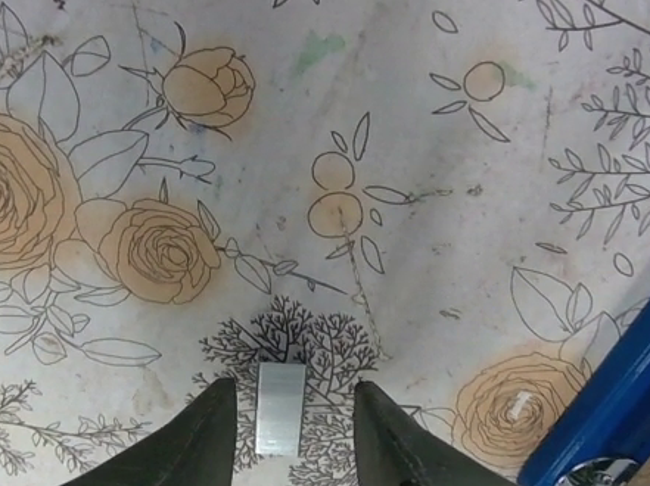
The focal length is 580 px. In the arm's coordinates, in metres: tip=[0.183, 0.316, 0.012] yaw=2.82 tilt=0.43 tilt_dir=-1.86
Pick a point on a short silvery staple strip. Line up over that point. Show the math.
Short silvery staple strip: pixel (280, 408)
Going straight down, the gripper lands at: (294, 387)
Gap right in the image ≈ -0.004 m
Gap up in the image ≈ -0.007 m
Image right, in the arm's axes = (cos(yaw), sin(yaw)) = (cos(2.82), sin(2.82)) = (-0.949, 0.316)
Image up, in the arm's axes = (-sin(yaw), cos(yaw)) = (-0.316, -0.949)
Move = gap right × image right + gap up × image up = -0.004 × (-0.949, 0.316) + (-0.007) × (-0.316, -0.949) = (0.006, 0.005) m
Target = tip + move = (0.183, 0.316) + (0.006, 0.005) = (0.189, 0.321) m
Distance to move = √(0.006² + 0.005²) = 0.008 m
Lined up before the move (within 0.02 m)? 0.008 < 0.02, so yes
